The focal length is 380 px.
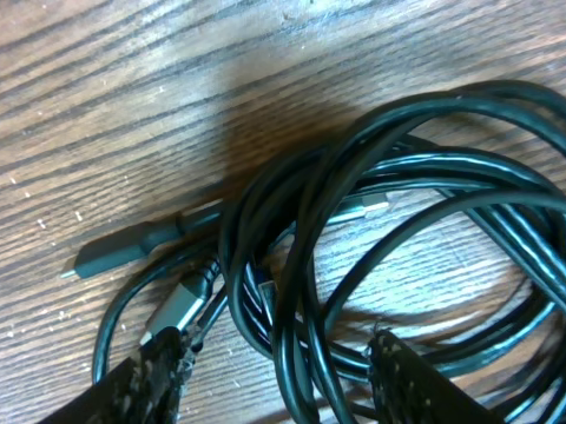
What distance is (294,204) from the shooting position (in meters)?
0.104

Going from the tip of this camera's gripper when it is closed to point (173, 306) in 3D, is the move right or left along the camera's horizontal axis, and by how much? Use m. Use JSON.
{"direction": "left", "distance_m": 0.032}

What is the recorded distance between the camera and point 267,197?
104mm

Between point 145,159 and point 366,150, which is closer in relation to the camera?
point 366,150

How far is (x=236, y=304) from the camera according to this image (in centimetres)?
10.5

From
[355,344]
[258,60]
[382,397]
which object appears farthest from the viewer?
[355,344]

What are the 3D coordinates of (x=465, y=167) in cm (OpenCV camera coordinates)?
(4.8, -1.2, 10.1)

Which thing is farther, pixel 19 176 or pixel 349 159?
pixel 19 176

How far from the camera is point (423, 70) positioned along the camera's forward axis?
4.17 inches

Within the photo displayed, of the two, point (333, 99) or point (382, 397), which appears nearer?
point (382, 397)

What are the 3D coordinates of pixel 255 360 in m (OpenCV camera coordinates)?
(-0.010, 0.055, 0.141)

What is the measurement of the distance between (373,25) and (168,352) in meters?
0.096

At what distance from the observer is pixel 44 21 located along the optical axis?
0.102 m

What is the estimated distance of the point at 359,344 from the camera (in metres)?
0.138

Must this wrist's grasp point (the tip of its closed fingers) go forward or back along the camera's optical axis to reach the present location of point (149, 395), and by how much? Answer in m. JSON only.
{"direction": "back", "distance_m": 0.024}

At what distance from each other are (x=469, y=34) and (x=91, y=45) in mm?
103

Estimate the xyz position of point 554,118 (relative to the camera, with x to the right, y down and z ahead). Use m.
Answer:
(0.078, -0.027, 0.109)

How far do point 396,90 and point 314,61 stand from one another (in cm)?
2.5

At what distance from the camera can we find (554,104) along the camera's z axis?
10.3 centimetres

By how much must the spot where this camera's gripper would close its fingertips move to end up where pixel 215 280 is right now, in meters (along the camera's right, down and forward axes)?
(-0.020, -0.012, 0.026)

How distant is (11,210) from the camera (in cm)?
12.0

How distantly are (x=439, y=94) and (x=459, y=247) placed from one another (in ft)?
0.183

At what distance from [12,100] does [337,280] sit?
0.113 meters

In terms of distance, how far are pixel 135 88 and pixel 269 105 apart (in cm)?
3.8

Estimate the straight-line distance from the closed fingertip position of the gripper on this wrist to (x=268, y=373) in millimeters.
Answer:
55

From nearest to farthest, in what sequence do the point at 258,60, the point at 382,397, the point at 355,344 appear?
the point at 382,397 → the point at 258,60 → the point at 355,344

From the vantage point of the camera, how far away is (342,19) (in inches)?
3.99
